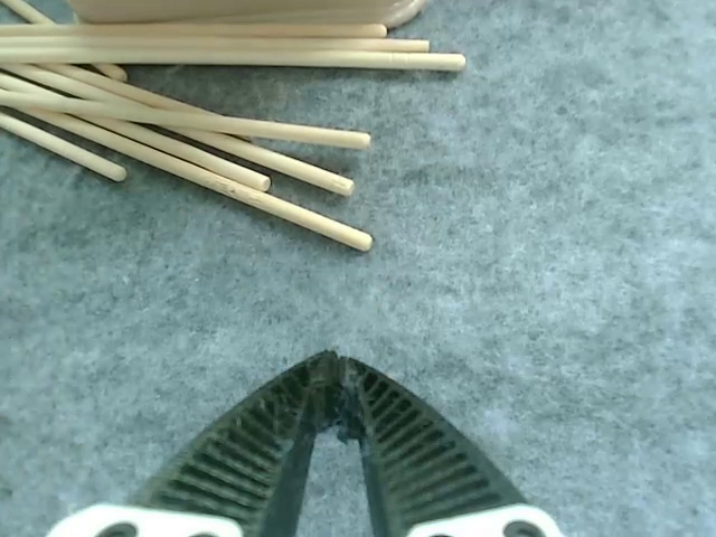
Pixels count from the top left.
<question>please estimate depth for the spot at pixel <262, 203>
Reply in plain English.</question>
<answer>0.168 m, roughly.</answer>
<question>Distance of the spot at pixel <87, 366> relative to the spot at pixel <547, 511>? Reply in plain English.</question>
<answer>Around 0.142 m.</answer>
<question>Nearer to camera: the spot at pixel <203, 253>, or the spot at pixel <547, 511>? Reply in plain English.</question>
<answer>Pretty sure it's the spot at pixel <547, 511>.</answer>
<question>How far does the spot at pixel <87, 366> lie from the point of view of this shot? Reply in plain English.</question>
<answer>The camera is 0.161 m from the spot at pixel <87, 366>.</answer>
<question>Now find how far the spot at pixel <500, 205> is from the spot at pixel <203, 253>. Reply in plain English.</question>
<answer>0.099 m or so.</answer>
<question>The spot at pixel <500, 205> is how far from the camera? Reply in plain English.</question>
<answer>0.161 m from the camera.</answer>
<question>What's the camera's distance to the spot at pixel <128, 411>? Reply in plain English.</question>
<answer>0.154 m or so.</answer>
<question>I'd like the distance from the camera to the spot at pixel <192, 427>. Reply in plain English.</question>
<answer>The spot at pixel <192, 427> sits about 0.150 m away.</answer>
